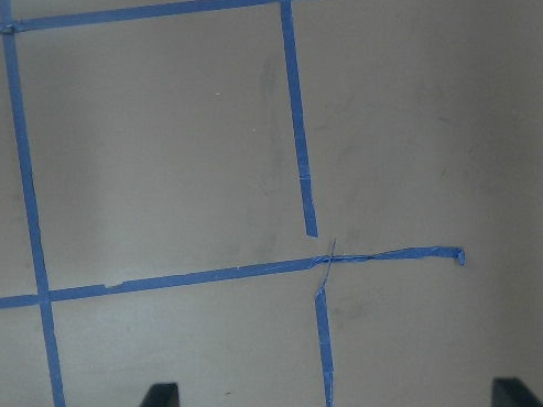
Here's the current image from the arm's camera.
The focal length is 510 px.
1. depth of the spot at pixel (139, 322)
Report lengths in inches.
That's 18.4 inches.
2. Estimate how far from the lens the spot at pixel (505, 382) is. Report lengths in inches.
Approximately 5.4 inches.
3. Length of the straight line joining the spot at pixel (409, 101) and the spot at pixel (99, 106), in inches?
It comes to 10.8 inches.
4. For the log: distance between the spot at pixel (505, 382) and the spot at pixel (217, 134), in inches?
14.1 inches or so.
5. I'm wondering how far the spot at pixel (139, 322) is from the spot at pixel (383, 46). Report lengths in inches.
My estimate is 13.0 inches.
